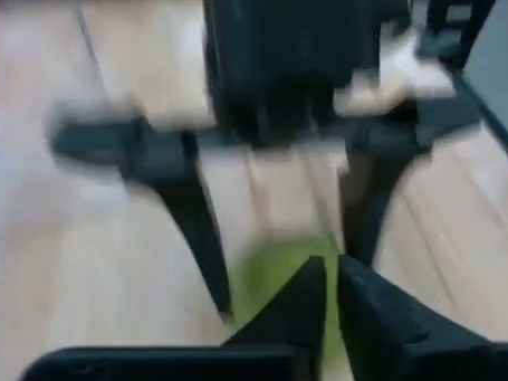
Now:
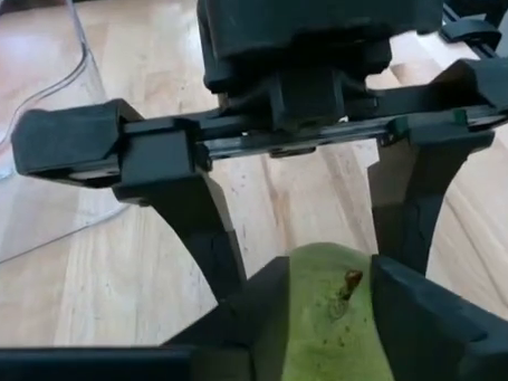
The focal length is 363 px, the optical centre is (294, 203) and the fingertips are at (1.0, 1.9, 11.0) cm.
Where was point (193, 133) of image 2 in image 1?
[190, 144]
